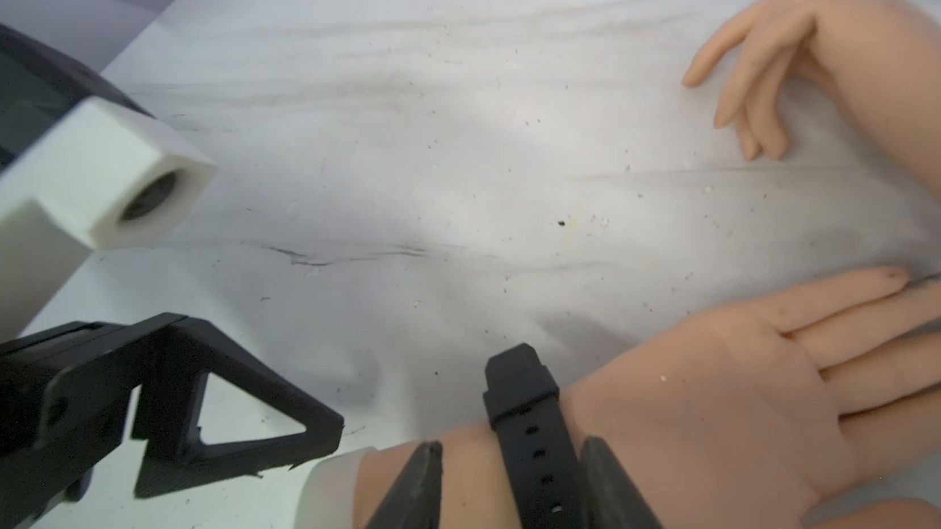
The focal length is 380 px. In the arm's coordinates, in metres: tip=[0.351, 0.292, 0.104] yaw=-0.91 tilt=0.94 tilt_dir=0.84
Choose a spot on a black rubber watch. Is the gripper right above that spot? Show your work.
Black rubber watch: at (538, 443)
Where the gripper would land: (525, 458)
Gap right in the picture: about 0.004 m
Gap up in the picture: about 0.003 m
Picture right, in the arm's axes = (cos(yaw), sin(yaw)) = (cos(-0.91), sin(-0.91)) = (0.614, -0.790)
Picture up, in the arm's axes = (-sin(yaw), cos(yaw)) = (0.790, 0.614)
Move = gap right * picture right + gap up * picture up = 0.004 * (0.614, -0.790) + 0.003 * (0.790, 0.614) = (0.005, -0.001) m
Goal = tip + move = (0.351, 0.292) + (0.005, -0.001) = (0.356, 0.291) m
Length of the move = sqrt(0.005^2 + (-0.001)^2) = 0.005 m
Lined up (within 0.02 m)? 0.005 < 0.02, so yes
